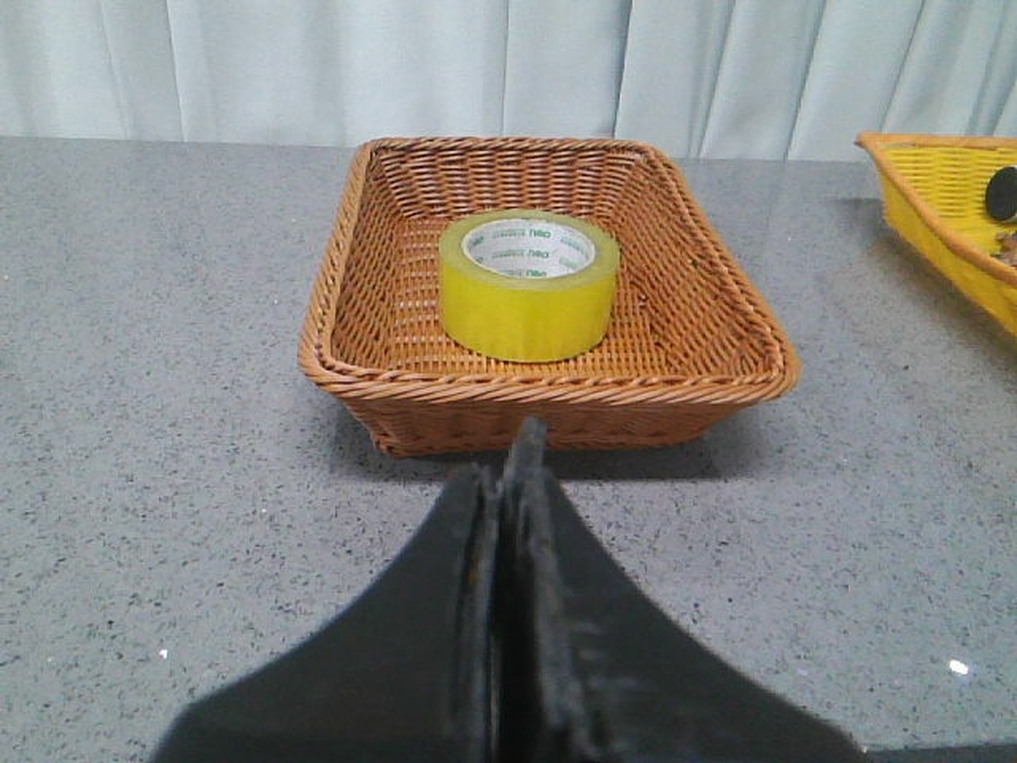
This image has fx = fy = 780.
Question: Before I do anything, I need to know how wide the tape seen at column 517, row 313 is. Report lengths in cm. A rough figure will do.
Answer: 10

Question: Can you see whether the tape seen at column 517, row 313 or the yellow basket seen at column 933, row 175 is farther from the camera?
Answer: yellow basket

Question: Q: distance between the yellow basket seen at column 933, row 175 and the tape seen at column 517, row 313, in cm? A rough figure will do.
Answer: 46

